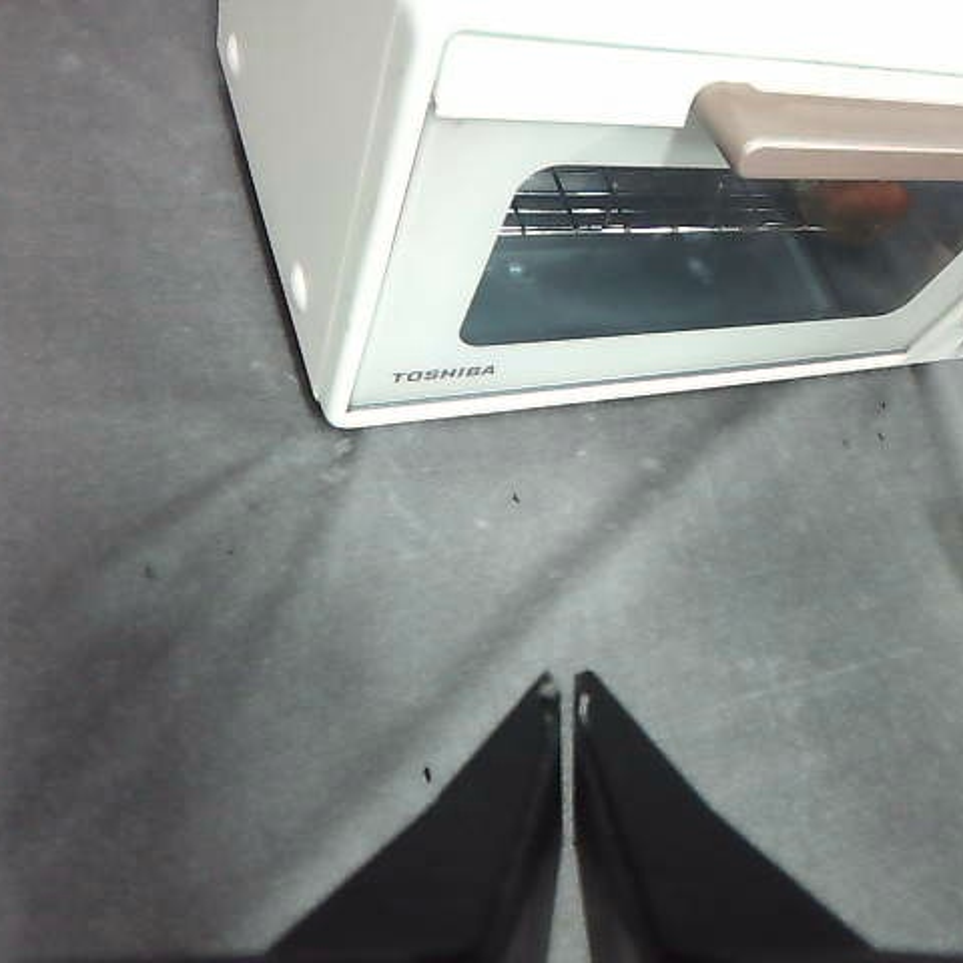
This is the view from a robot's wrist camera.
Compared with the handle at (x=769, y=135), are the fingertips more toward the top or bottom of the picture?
Bottom.

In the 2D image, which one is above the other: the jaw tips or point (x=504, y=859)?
The jaw tips.

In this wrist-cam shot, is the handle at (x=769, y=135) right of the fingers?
Yes.

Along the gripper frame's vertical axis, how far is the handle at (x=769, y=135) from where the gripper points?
Up 7.2 cm.

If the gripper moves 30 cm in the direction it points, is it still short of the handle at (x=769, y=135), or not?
No.

